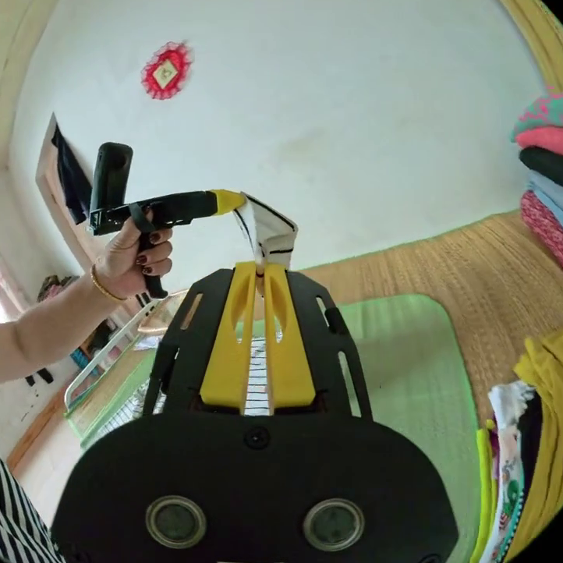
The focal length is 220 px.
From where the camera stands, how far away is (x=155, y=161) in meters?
1.024

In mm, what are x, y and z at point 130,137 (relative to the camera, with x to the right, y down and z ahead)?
(-914, -886, 950)

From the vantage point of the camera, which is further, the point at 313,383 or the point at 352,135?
the point at 352,135

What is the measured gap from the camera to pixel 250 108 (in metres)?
0.789

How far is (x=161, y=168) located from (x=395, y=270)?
134.4 cm

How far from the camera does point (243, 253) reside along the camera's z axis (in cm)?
136.6

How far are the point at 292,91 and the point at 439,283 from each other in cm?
96.2

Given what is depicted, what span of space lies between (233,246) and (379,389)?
1141 mm

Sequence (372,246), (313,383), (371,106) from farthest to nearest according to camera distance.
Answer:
(372,246) → (371,106) → (313,383)

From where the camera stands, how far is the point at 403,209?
0.906 meters

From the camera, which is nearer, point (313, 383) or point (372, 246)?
point (313, 383)

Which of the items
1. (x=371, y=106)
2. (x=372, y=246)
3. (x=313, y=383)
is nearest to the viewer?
(x=313, y=383)

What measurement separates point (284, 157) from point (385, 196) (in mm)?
498

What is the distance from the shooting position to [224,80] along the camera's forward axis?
0.720 meters

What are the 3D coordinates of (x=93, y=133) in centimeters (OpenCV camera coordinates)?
(-131.9, -104.8, 94.4)

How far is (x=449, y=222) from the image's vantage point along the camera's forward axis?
872 mm

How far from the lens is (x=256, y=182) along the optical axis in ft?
3.277

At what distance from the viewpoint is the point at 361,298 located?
80.9 centimetres

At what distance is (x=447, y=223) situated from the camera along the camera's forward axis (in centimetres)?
87.7

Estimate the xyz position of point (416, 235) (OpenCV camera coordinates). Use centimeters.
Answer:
(67.2, -21.5, 95.9)

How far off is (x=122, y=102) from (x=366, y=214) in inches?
61.97

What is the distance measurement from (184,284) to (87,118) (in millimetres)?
1553

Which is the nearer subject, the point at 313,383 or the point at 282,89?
the point at 313,383
